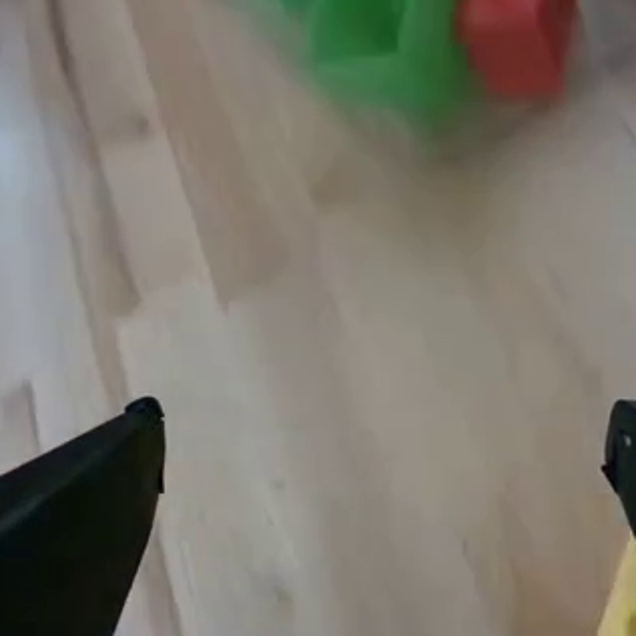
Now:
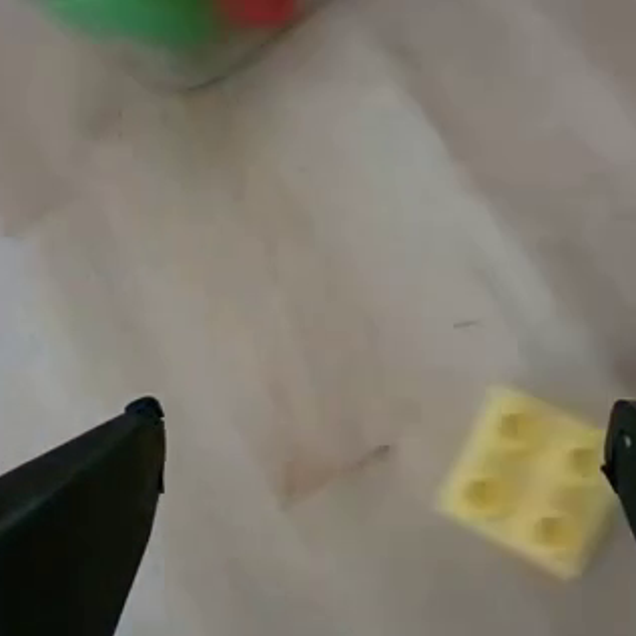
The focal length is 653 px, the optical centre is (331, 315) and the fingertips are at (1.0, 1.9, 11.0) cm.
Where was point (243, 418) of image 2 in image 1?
[461, 525]
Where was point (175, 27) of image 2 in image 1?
[431, 98]
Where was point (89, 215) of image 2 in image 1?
[308, 280]
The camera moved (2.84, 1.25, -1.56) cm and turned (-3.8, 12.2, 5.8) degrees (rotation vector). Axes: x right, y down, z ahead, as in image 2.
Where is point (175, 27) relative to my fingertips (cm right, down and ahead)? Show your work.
In image 1: (431, 98)
Lens distortion: small
Without the rotation = (431, 98) rotated by (3.8, -12.2, -5.8) degrees = (267, 48)
Disparity in x = 267 − 175 = 92 px
Pixels from centre = 267 − 331 = -64 px
Depth = (focal length × move right − pixels from centre × move ahead) ÷ disparity = (653 × 2.84 − (-64) × (-1.56)) ÷ 92 = (1854.52 − 99.84) ÷ 92 = 1754.68 ÷ 92 = 19.1 cm
Right of the camera = (x − centre x) × depth ÷ focal length = (175 − 331) × 19.1 ÷ 653 = -4.6 cm
Down from the camera = (y − centre y) × depth ÷ focal length = (27 − 315) × 19.1 ÷ 653 = -8.4 cm
Offset = (right, down, depth) − fingertips = (-4.6, -8.4, 19.1) − (1.0, 1.9, 11.0) = (-5.6, -10.3, 8.1) cm
Between the fingers? no
